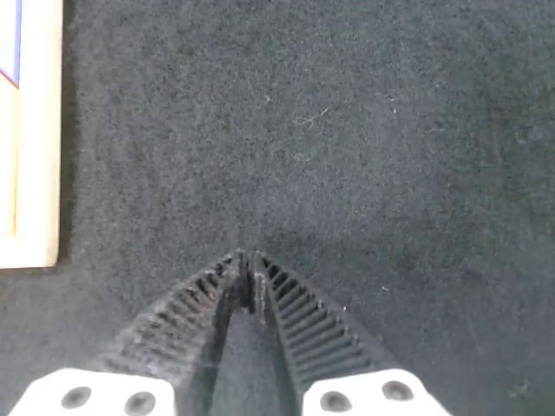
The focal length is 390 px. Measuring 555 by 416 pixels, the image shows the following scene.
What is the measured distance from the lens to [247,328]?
136 millimetres

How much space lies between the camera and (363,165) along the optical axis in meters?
0.143

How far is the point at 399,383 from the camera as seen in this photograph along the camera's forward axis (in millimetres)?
78

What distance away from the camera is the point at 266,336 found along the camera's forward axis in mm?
134

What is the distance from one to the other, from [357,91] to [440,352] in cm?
9.7

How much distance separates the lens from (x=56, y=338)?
13.4 centimetres

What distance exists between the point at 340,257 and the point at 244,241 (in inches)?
1.35

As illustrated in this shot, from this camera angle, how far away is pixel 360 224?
0.463 feet

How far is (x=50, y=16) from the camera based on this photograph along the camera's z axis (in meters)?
0.140

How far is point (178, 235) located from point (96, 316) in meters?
0.038

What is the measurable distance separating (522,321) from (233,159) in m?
0.118

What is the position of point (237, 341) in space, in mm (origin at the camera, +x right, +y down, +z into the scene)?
(-12, 48, 136)

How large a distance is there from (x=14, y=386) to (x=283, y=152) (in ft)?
0.398

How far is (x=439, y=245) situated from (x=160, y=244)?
0.098 m

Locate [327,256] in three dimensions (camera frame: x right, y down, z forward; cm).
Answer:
(1.9, 1.9, 14.0)

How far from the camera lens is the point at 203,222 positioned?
13.8cm

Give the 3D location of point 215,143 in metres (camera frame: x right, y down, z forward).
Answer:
(-0.020, -0.021, 0.141)

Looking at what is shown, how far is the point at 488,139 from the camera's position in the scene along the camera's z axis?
145 mm
